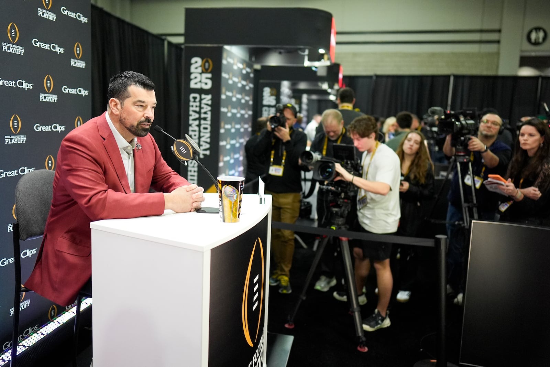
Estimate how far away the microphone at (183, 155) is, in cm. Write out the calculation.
Opposite edges: (154, 126), (217, 188)
Real size parallel to the image plane ≈ 30.1 cm
Size in pixels = √((217 − 154)² + (188 − 126)²) = 88 px
Focal length ≈ 400 px
Depth = focal length × real size ÷ size in pixels = 400 × 30.1 ÷ 88 = 136.8 cm
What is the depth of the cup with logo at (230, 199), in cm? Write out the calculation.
Opposite edges: (230, 176), (230, 222)
Real size parallel to the image plane ≈ 15.1 cm
Size in pixels = 222 − 176 = 46 px
Depth = focal length × real size ÷ size in pixels = 400 × 15.1 ÷ 46 = 131.3 cm
